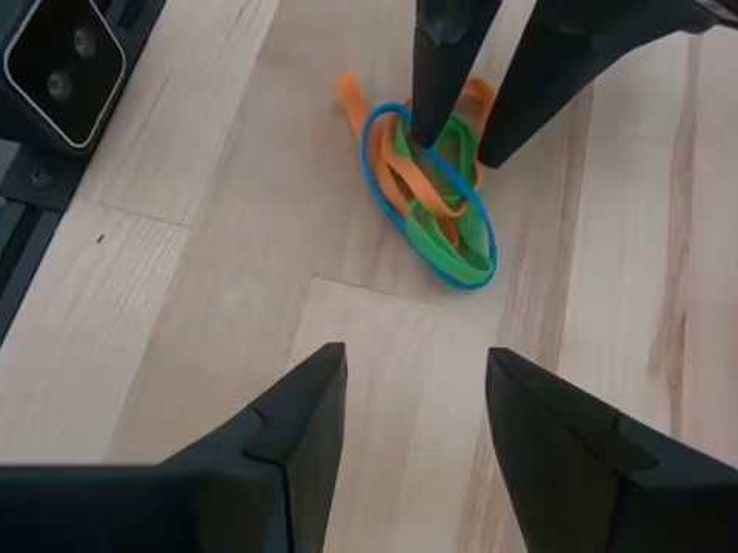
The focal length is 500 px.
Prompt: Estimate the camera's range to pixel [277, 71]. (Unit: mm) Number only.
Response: 202

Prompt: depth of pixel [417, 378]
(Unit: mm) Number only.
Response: 172

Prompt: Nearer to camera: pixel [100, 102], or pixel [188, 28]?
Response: pixel [100, 102]

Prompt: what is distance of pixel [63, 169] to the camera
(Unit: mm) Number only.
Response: 180

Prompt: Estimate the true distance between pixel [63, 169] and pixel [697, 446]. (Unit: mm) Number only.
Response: 247

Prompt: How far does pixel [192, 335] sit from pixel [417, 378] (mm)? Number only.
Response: 78

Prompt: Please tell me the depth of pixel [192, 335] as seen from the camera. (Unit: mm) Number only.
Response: 169

